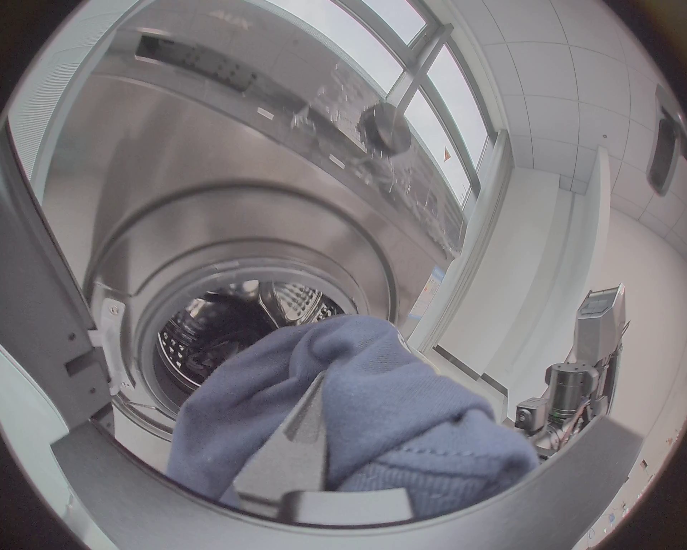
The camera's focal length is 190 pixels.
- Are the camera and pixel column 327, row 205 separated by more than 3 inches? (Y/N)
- Y
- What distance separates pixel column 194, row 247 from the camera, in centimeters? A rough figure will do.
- Estimated at 13 centimeters.
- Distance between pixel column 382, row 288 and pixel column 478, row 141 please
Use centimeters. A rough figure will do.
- I'd say 250 centimeters.
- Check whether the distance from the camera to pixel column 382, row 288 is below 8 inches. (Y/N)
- N
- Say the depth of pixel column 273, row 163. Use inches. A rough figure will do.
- Approximately 5 inches.
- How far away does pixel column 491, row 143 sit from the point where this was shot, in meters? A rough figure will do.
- 1.57 meters or so.
